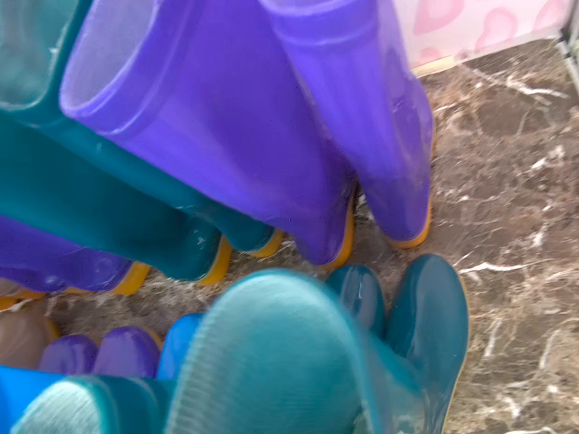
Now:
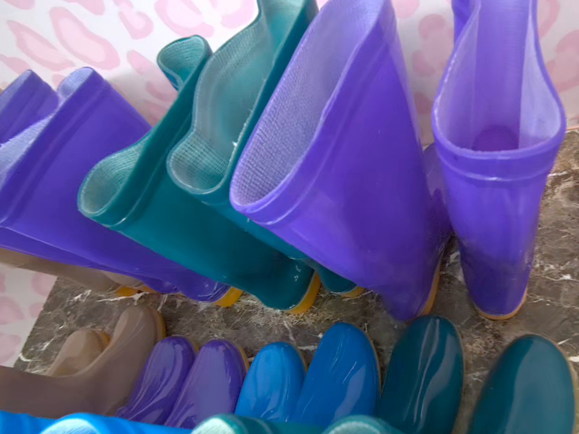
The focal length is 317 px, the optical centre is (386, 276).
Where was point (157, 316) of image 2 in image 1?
[45, 321]
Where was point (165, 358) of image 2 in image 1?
[61, 361]
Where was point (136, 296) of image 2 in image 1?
[16, 307]
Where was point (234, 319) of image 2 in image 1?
[141, 306]
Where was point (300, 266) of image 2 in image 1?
[201, 227]
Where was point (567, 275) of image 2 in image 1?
[465, 196]
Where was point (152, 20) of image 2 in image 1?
out of view
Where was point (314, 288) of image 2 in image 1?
[225, 254]
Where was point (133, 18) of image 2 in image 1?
out of view
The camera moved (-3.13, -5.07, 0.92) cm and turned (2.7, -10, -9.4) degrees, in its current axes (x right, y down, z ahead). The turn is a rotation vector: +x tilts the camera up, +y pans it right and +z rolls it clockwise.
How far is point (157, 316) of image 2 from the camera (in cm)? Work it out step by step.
Same point in image 1: (45, 321)
Lens distortion: small
Corrected for the turn = (45, 321) rotated by (-2.7, 10, 9.4) degrees = (142, 284)
Disparity in y = 284 − 316 = -32 px
Pixels from centre = 284 − 276 = 8 px
Depth = (focal length × move down − pixels from centre × move ahead) ÷ disparity = (317 × (-5.07) − 8 × 0.92) ÷ (-32) = (-1607.19 − 7.36) ÷ (-32) = -1614.55 ÷ (-32) = 50.5 cm
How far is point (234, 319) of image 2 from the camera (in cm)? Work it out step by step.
Same point in image 1: (141, 306)
Lens distortion: small
Corrected for the turn = (141, 306) rotated by (-2.7, 10, 9.4) degrees = (216, 285)
Disparity in y = 285 − 319 = -34 px
Pixels from centre = 285 − 276 = 9 px
Depth = (focal length × move down − pixels from centre × move ahead) ÷ disparity = (317 × (-5.07) − 9 × 0.92) ÷ (-34) = (-1607.19 − 8.28) ÷ (-34) = -1615.47 ÷ (-34) = 47.5 cm
